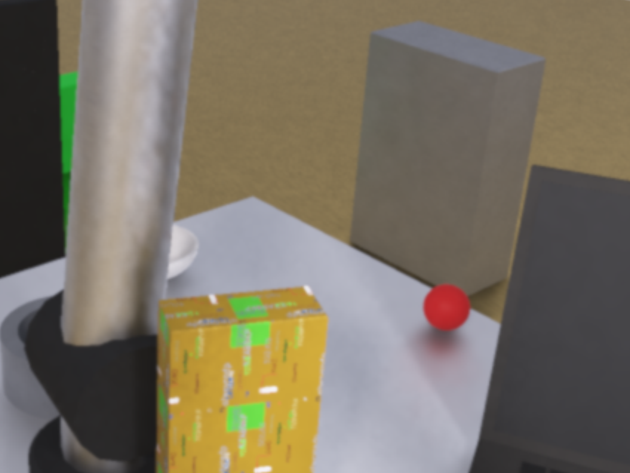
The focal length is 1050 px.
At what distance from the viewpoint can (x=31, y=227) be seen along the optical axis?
2263mm

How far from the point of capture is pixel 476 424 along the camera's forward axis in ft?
2.66

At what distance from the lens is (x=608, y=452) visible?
0.75m

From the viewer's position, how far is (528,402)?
29.93 inches

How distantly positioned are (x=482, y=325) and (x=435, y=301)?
0.06 metres

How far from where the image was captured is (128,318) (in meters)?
0.62

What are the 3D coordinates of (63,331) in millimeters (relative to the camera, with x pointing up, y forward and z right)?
(-59, 640, -156)

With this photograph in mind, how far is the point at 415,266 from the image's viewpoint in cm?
261.8

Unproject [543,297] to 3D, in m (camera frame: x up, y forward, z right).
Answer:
(-0.041, 0.743, 0.155)

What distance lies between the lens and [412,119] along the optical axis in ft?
8.19

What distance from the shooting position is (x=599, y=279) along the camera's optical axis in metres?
0.73

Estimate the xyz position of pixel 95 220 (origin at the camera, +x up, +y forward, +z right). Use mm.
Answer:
(9, 591, -125)

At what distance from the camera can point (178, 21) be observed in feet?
1.82
